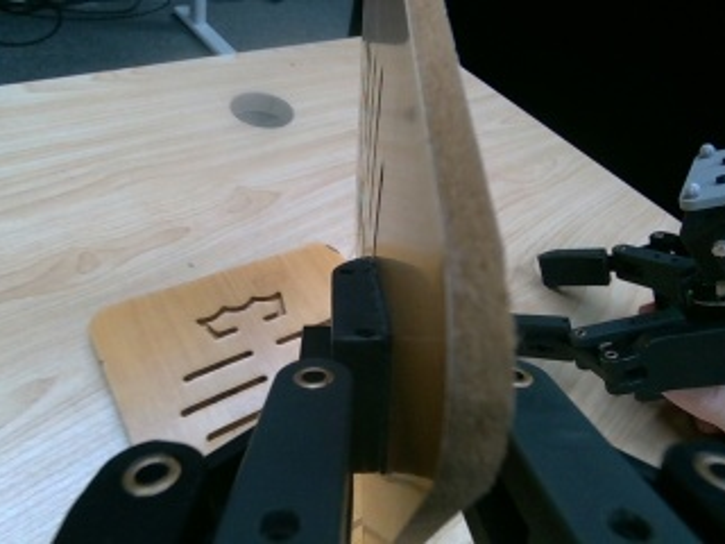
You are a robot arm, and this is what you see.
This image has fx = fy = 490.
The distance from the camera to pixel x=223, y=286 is 25 cm.
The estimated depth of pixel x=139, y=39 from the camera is 148 cm.
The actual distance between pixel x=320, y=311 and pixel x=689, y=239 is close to 17 cm.
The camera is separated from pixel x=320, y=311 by 26 cm.
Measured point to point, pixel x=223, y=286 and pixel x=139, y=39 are 156 cm apart.
